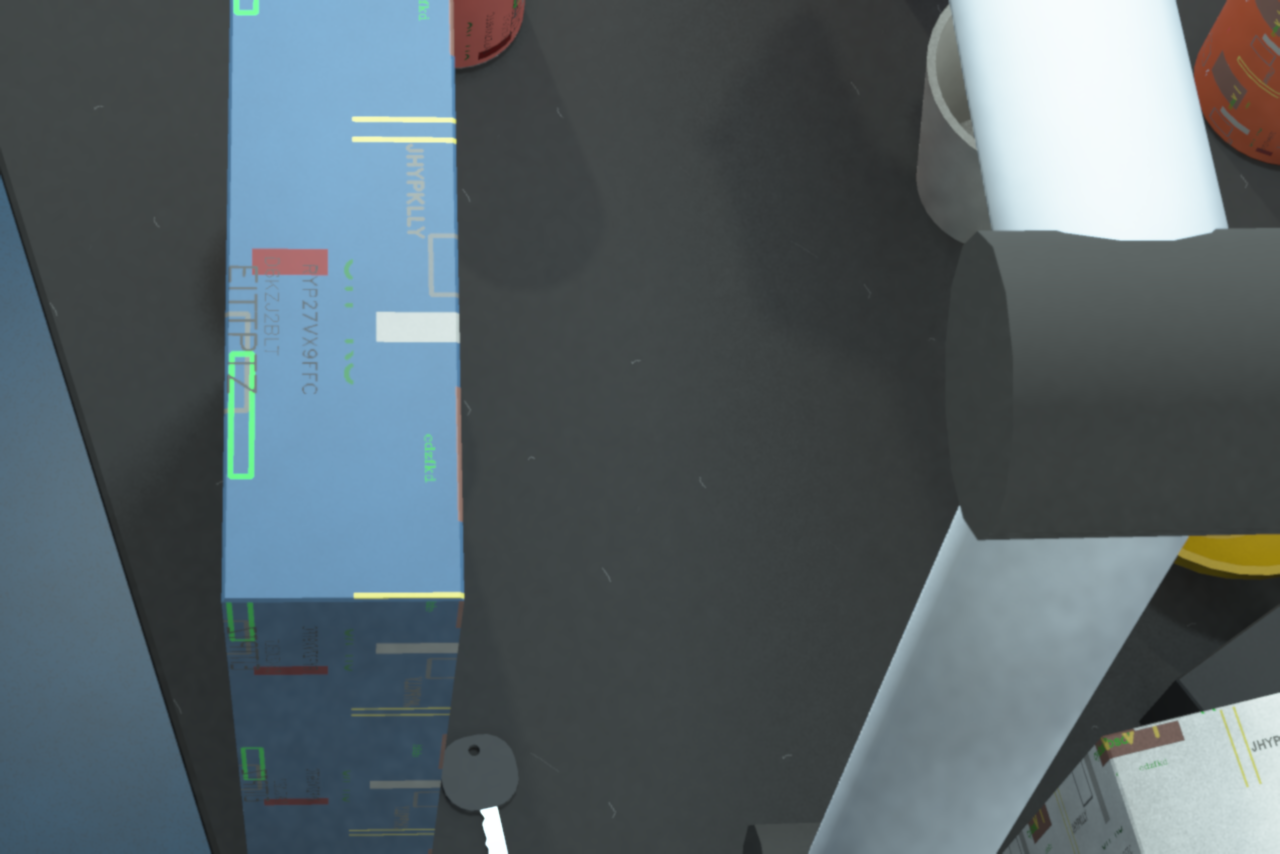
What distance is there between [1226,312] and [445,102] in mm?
289

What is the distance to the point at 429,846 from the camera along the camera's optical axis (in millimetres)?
902

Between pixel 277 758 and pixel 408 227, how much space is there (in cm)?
16.7

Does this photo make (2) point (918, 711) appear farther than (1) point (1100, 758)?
No

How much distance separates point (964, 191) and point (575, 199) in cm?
14.3

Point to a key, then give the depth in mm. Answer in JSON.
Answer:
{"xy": [481, 781], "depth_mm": 996}

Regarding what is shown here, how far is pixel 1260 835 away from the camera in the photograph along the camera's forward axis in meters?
0.85

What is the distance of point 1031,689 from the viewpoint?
0.59 metres

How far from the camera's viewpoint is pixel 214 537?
1023 millimetres

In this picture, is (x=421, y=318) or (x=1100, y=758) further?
(x=1100, y=758)

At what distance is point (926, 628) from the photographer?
606mm

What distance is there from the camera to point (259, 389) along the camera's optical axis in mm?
704

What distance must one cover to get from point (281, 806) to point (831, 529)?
0.879ft

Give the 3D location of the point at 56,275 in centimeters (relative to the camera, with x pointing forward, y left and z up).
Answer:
(105.4, 20.7, 5.4)

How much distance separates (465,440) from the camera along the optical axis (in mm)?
1046

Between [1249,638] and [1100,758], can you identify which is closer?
[1100,758]

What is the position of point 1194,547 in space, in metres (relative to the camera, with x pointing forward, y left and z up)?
(1.046, -0.195, -0.042)

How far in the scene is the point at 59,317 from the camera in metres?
1.05
